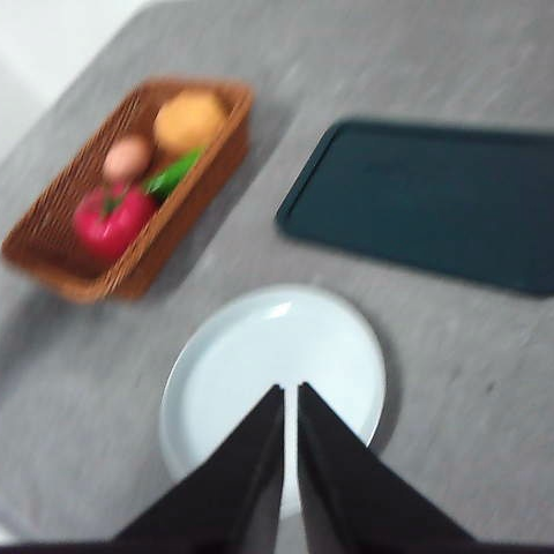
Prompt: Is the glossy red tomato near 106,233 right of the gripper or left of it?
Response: left

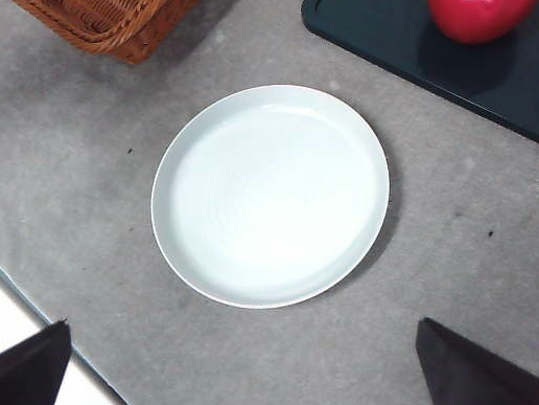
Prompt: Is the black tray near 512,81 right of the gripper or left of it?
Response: right

